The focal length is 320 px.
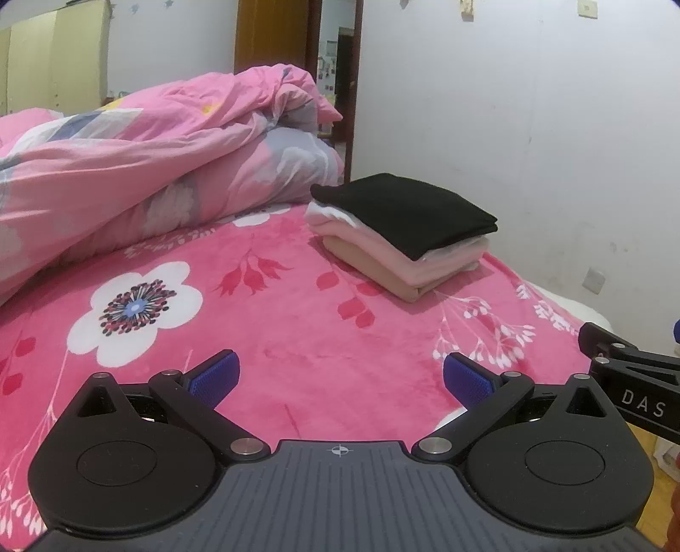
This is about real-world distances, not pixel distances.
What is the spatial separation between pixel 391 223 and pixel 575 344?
36.6cm

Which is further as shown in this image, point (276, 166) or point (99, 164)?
point (276, 166)

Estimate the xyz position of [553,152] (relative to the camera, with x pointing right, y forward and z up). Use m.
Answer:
(0.852, 1.004, 0.517)

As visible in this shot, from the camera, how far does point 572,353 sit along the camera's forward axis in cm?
39.4

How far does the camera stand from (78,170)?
0.370 m

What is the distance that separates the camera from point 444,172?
4.983 feet

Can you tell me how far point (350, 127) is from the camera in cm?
204.3

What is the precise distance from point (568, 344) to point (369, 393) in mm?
341

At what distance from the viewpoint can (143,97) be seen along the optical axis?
570 mm

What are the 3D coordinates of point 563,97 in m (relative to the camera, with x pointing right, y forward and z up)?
(0.872, 0.872, 0.723)

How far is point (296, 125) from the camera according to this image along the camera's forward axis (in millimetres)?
889

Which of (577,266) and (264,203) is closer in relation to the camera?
(264,203)

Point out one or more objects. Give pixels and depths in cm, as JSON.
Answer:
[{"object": "black garment", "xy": [408, 210], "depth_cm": 49.8}, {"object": "crumpled pink duvet", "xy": [140, 170], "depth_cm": 46.6}, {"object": "pink floral blanket", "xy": [264, 323], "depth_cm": 44.8}]

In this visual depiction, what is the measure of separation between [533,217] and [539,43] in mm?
779

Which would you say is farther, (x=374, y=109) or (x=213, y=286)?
(x=374, y=109)

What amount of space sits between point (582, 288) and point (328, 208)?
1.124m

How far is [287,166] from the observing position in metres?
0.766

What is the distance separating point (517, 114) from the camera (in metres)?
1.074
